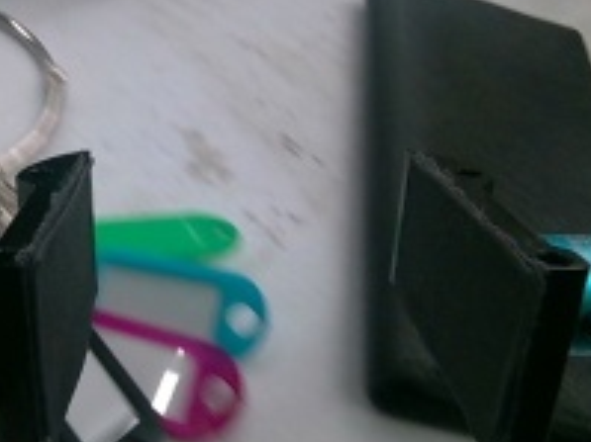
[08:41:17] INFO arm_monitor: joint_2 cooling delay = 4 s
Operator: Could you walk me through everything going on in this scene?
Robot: Two dark gripper fingers reach in from the left and right over a pale, streaky surface. Colourful plastic tags in green, blue and magenta sit by the left finger, with part of a metal ring above them. A flat black object with rounded corners lies on the right, and a bit of shiny teal shows at the right edge.
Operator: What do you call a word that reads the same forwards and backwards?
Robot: A palindrome
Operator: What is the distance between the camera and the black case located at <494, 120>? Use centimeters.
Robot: 23 cm
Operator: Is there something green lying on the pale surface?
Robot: Yes, a bright green piece with a rounded end is lying there.
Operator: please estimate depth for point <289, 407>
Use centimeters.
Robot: 15 cm
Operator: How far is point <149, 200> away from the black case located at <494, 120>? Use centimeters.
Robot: 12 cm
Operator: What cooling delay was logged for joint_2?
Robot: 4 s
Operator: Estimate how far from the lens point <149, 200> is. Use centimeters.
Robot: 18 cm
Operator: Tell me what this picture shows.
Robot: It shows a close-up view between two black gripper fingers, with colourful plastic tags on one side and a dark, flat object on the other.
